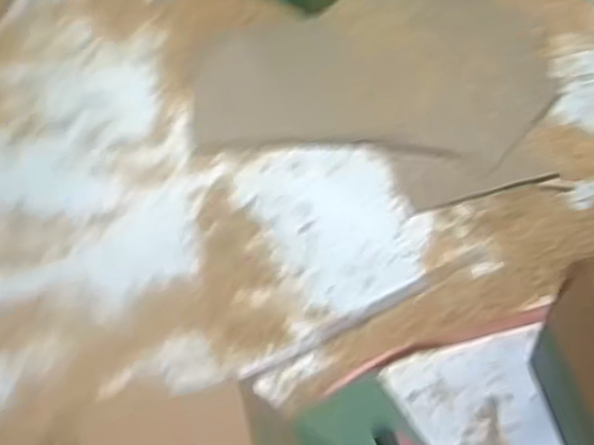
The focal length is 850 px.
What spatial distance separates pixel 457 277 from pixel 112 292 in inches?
13.67

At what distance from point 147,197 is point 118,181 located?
0.040 metres

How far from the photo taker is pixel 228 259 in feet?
2.963

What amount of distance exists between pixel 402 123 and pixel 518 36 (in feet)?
0.699

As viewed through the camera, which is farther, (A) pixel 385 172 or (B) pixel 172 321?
(A) pixel 385 172

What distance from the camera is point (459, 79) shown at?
103.0 cm

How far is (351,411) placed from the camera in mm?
772

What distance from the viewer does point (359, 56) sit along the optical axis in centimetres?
107.2

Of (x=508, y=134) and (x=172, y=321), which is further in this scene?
(x=508, y=134)

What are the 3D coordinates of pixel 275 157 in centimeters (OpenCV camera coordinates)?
(-2.0, -7.2, 98.1)

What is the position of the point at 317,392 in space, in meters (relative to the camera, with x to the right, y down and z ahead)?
(0.021, 0.160, 0.806)

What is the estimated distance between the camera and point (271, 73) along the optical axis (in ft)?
3.485

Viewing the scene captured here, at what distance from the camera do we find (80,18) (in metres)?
1.121

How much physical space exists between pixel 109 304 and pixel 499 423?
398 millimetres

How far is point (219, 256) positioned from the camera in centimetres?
90.5

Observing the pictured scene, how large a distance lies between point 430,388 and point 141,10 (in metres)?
0.638

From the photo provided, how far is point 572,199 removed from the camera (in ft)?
3.054

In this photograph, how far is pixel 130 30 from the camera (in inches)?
43.79

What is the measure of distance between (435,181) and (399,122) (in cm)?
9.6

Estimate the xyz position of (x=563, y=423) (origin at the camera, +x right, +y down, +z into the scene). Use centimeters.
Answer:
(25.0, 18.8, 76.8)
